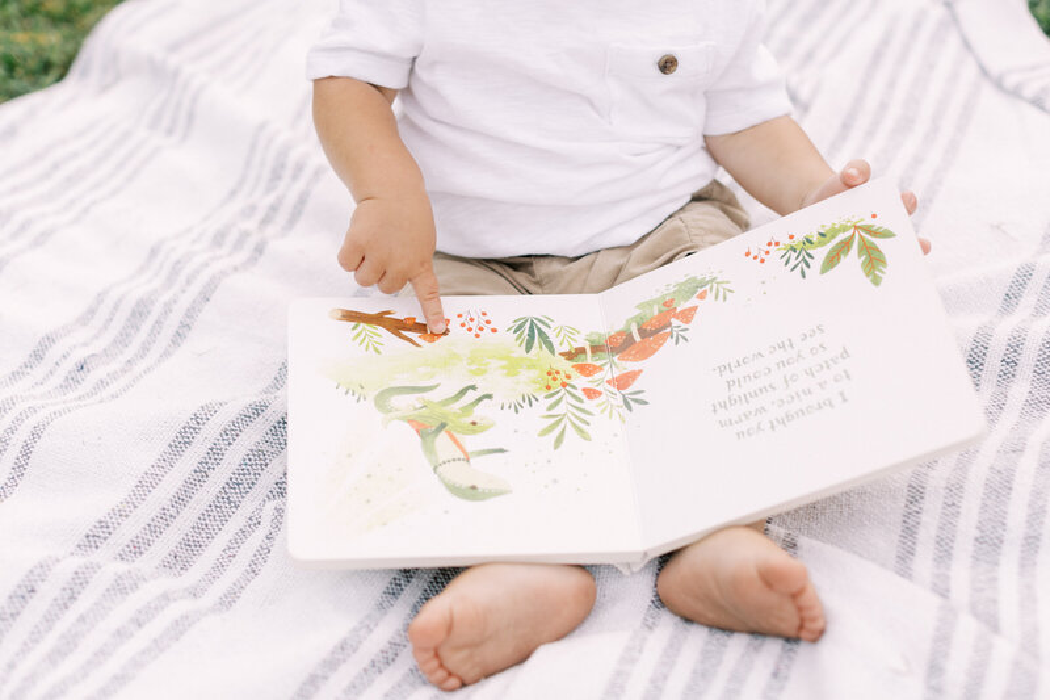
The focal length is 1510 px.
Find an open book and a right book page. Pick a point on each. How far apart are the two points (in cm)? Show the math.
Open book: pixel (625, 401), depth ≈ 89.5 cm
Right book page: pixel (785, 367), depth ≈ 85.4 cm
Offset in the image plane ≈ 9.0 cm
Depth offset = 89.5 - 85.4 = 4.1 cm
Distance = √(offset in the image plane² + depth offset²) = √(9.0² + 4.1²) = 9.9 cm
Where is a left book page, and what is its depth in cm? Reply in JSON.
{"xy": [452, 435], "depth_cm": 87.9}
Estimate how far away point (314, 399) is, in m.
0.891
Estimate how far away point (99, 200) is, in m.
1.200
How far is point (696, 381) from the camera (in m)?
0.876
